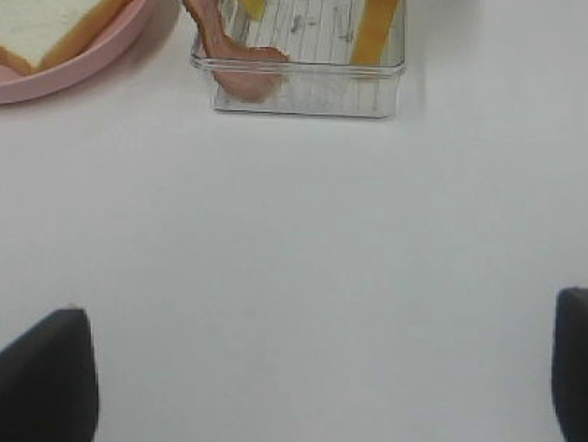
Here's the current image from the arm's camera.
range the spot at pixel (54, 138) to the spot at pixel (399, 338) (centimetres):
25.4
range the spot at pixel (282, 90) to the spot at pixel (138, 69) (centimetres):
11.4
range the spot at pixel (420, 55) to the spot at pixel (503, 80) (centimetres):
6.0
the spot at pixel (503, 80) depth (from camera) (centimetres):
48.5
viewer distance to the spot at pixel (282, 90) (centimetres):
45.9
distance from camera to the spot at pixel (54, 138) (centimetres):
47.5
